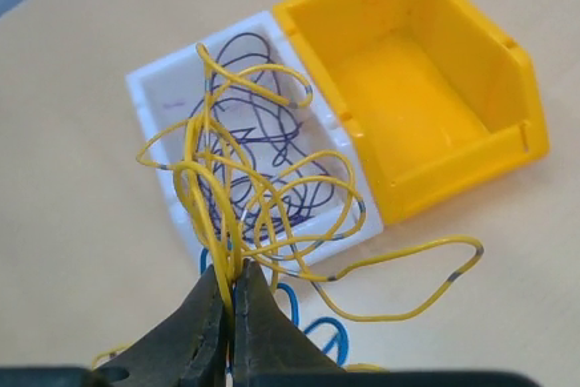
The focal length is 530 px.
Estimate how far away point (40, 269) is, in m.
0.43
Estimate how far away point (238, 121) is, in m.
0.43
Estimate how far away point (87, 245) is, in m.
0.43
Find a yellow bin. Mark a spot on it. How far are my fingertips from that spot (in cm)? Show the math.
Where the fingertips would meet: at (235, 273), depth ≈ 14.9 cm
Yellow bin: at (430, 89), depth ≈ 41.6 cm
Forward = object depth - fingertip depth = 41.6 - 14.9 = 26.7 cm
Right of the fingertips ≈ 14.5 cm
Down from the fingertips ≈ -11.1 cm
Total distance = sqrt(forward^2 + right^2 + down^2) = sqrt(26.7^2 + 14.5^2 + (-11.1)^2) = 32.3 cm
